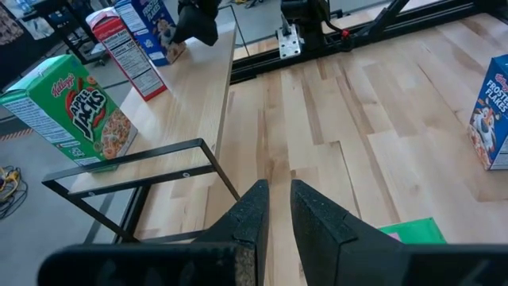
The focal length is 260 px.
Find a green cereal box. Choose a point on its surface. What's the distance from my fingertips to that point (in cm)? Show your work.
Where the fingertips would meet: at (280, 190), depth: about 11.0 cm
Green cereal box: at (57, 99), depth: about 25.7 cm
Forward = object depth - fingertip depth = 25.7 - 11.0 = 14.7 cm
Right of the fingertips: about -21.1 cm
Down from the fingertips: about -6.5 cm
Distance = sqrt(forward^2 + right^2 + down^2) = sqrt(14.7^2 + (-21.1)^2 + (-6.5)^2) = 26.5 cm
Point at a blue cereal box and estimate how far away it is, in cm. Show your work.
Location: (487, 128)
Opposite edges: (487, 71), (487, 169)
Size in the image = 169 - 71 = 98 px
Real size: about 12.1 cm
Distance = focal length * real size / size in the image = 260 * 12.1 / 98 = 32.1 cm
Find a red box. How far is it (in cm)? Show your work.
Location: (108, 27)
Opposite edges: (115, 60), (137, 45)
Size in the image = sqrt((137 - 115)^2 + (60 - 45)^2) = 27 px
Real size: about 3.8 cm
Distance = focal length * real size / size in the image = 260 * 3.8 / 27 = 36.6 cm
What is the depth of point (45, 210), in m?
1.930
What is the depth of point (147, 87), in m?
0.406
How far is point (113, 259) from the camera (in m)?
0.035
